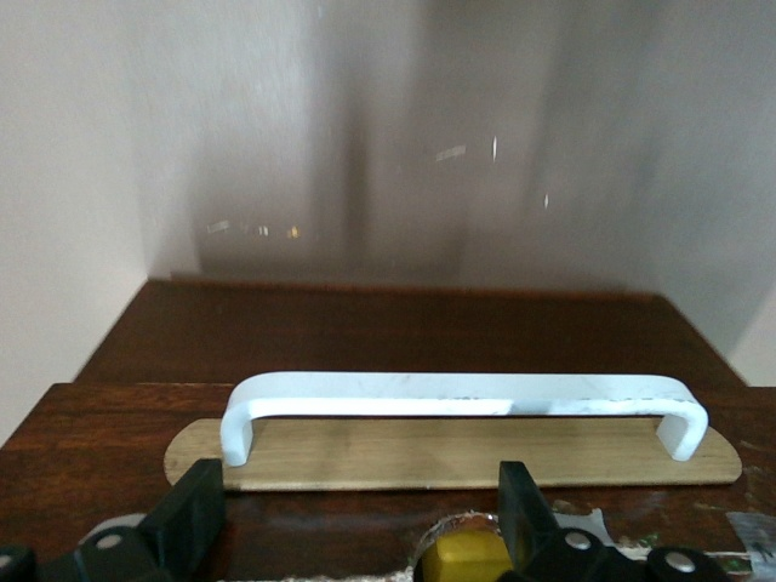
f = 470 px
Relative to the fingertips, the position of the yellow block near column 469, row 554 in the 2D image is lower.
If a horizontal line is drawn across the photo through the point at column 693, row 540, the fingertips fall above it.
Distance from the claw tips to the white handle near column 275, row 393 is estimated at 45 mm.
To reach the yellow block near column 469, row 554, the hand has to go right.
